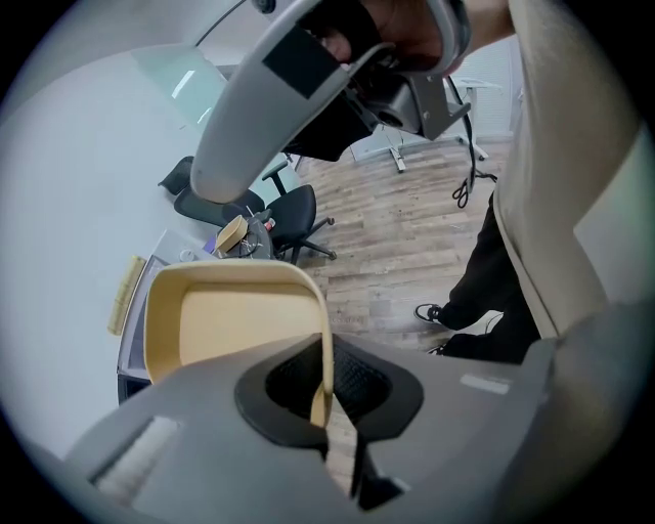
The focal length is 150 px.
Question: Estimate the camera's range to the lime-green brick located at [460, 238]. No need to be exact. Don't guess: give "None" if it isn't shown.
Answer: None

Question: For this image, determine the depth of point [190, 212]. No need to be exact.
Answer: 72cm

Question: Give a pixel on any container, and its distance along the optical axis in cm. Don't guess: give "None" if it isn't shown.
Answer: [230, 316], 13cm

Question: depth from camera for point [199, 284]
No need to be exact.
Answer: 14cm

